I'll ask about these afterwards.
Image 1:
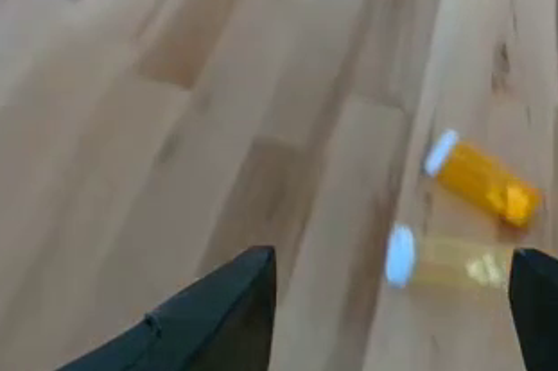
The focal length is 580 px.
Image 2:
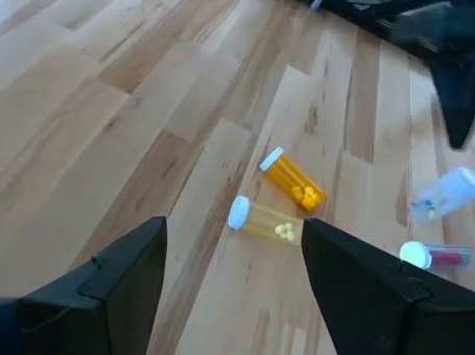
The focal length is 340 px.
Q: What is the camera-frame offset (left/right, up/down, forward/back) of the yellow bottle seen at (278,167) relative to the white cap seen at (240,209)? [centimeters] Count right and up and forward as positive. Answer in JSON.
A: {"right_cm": 3.9, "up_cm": 3.5, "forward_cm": 4.3}
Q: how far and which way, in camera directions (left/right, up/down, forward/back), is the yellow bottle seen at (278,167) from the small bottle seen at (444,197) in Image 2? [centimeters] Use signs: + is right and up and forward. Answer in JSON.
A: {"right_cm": -16.7, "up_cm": 2.9, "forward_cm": -1.8}
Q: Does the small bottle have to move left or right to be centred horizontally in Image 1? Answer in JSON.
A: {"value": "left"}
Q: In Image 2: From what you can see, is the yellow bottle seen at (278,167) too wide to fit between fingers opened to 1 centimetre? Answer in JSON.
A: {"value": true}
